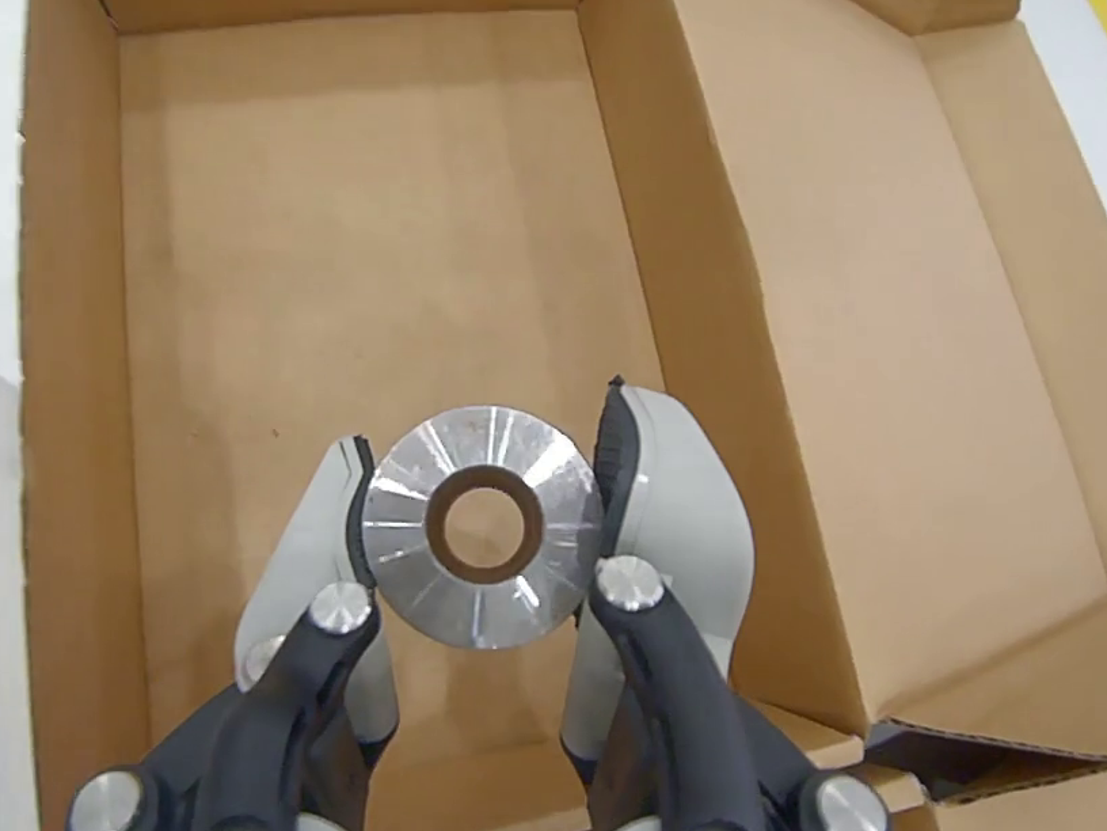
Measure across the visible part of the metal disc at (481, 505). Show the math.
Real size: about 4.2 cm
Edge pixels: (481, 406), (481, 648)
Size in pixels = 648 - 406 = 242 px
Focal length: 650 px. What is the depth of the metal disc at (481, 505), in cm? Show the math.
Distance = focal length * real size / size in pixels = 650 * 4.2 / 242 = 11.3 cm
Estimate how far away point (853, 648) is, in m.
0.180
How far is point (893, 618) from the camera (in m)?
0.190
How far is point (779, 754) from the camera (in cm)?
7.9
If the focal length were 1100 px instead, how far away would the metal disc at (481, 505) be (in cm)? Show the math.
Distance = focal length * real size / size in pixels = 1100 * 4.2 / 242 = 19.1 cm
